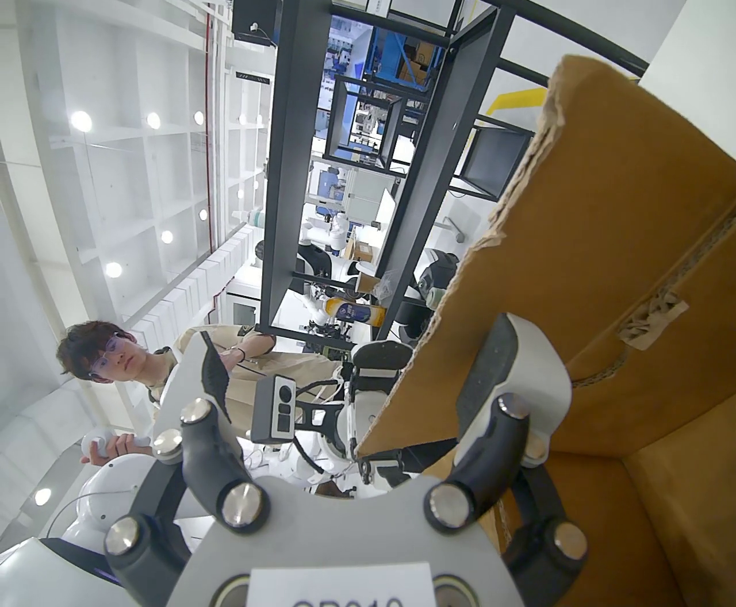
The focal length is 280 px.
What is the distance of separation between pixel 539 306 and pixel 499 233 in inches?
1.71

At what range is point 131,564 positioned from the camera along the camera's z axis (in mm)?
54

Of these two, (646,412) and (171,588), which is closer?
(171,588)

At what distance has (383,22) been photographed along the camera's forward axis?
64.2 cm

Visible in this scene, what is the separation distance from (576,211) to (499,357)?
0.058m

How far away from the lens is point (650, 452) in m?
0.222

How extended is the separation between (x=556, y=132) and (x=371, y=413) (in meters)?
0.264

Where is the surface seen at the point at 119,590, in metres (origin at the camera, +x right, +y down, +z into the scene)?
(-0.295, 0.356, 0.314)

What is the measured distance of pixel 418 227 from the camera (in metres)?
0.602

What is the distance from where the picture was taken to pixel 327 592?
0.045 meters

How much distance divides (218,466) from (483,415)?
0.228 feet

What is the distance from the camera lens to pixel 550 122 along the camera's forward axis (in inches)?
2.94

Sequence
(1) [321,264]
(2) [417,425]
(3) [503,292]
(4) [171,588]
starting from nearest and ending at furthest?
(4) [171,588]
(3) [503,292]
(2) [417,425]
(1) [321,264]

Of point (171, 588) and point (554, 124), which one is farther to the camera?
point (554, 124)

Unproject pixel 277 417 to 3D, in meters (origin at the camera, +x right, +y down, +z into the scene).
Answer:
(-0.076, 0.109, 0.270)

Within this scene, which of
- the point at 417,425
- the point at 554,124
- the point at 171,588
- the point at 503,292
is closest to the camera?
the point at 171,588

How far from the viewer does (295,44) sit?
17.82 inches

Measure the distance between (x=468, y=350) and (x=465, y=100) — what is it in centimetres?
53.9

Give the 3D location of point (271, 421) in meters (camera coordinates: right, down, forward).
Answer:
(-0.080, 0.110, 0.264)

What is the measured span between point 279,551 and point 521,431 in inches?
2.40

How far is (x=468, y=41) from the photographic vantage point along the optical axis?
525mm

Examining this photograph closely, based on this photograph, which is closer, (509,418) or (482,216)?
(509,418)

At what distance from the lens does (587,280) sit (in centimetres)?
10.9
